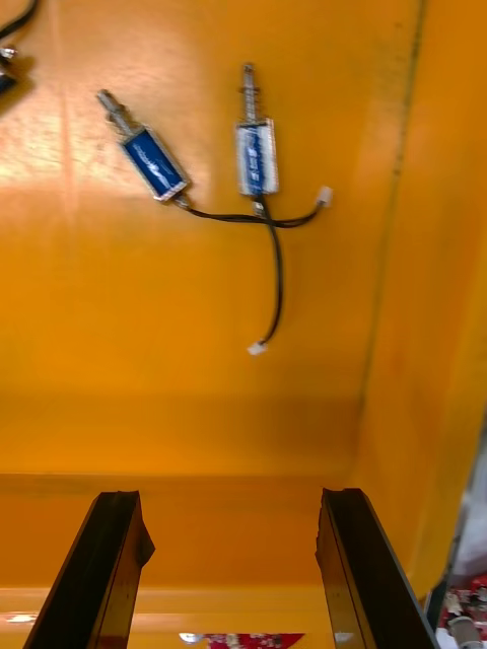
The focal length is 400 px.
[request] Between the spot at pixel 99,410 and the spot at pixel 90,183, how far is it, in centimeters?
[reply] Around 11.9 cm, point to point.
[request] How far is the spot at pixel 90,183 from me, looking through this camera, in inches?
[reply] It's about 7.2 in away.
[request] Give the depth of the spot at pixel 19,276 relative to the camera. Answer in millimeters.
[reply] Roughly 194 mm.
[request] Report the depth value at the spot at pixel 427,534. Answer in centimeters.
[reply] 16.8 cm or so.
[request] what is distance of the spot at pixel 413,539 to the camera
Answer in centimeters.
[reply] 17.1 cm or so.
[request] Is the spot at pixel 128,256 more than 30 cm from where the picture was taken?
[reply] no
